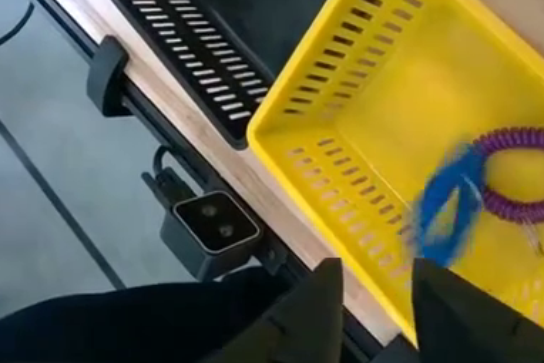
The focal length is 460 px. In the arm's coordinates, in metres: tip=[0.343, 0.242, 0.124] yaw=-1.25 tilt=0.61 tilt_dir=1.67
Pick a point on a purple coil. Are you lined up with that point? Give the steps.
Purple coil: at (536, 172)
Where the gripper would land if lowered vertically: (516, 183)
Offset right in the image ~ 0.008 m
Offset up in the image ~ 0.006 m
Image right, in the arm's axes = (cos(yaw), sin(yaw)) = (cos(-1.25), sin(-1.25)) = (0.315, -0.949)
Image up, in the arm's axes = (-sin(yaw), cos(yaw)) = (0.949, 0.315)
Move = offset right * image right + offset up * image up = 0.008 * (0.315, -0.949) + 0.006 * (0.949, 0.315) = (0.008, -0.006) m
Target = tip + move = (0.343, 0.242) + (0.008, -0.006) = (0.351, 0.236) m
Length of the move = sqrt(0.008**2 + (-0.006)**2) = 0.010 m
Lined up (within 0.02 m)? 0.010 < 0.02, so yes
